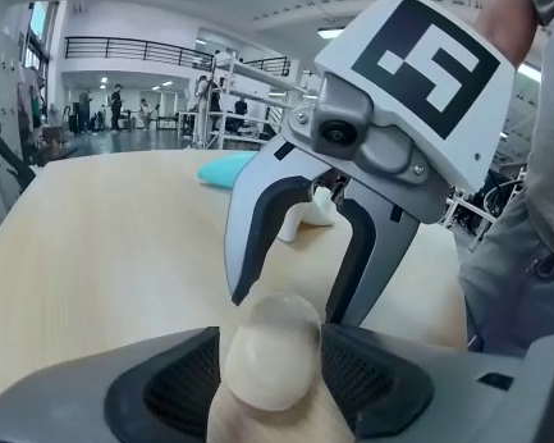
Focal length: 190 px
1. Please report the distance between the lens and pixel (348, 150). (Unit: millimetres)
109 mm
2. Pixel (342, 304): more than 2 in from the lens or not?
yep
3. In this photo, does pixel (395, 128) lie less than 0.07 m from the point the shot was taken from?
nope
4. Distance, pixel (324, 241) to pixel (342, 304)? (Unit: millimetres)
209 mm
